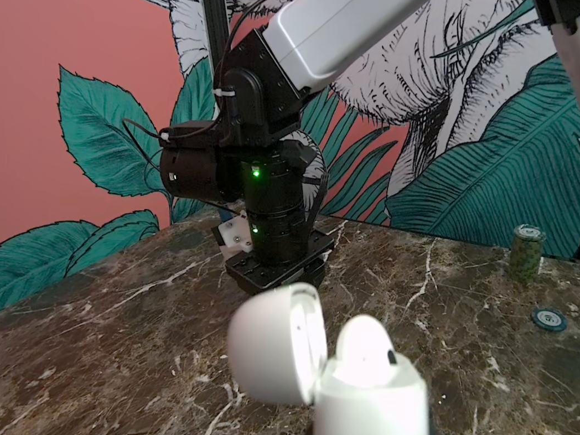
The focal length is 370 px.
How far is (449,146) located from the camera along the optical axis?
63.3cm

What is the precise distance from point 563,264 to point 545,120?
0.711 feet

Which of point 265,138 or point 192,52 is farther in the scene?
point 192,52

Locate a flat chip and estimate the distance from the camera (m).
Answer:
(550, 317), 0.397 m

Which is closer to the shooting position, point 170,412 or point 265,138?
point 265,138

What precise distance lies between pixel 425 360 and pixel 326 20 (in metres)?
0.318

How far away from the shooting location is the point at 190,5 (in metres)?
0.789

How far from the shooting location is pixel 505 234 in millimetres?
621

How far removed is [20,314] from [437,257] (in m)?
0.569

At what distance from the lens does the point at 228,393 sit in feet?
1.259

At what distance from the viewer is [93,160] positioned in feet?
2.257

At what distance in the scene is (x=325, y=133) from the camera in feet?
2.541

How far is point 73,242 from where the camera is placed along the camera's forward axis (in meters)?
0.678

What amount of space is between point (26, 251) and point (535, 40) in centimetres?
80.7

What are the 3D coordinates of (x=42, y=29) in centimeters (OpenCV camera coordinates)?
(-33.3, -24.5, 61.1)

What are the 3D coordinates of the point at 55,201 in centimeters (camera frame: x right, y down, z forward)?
(-34.1, -2.2, 65.2)

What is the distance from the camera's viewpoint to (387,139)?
69.9cm

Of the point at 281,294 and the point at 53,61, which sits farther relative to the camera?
the point at 53,61

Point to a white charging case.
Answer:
(368, 424)
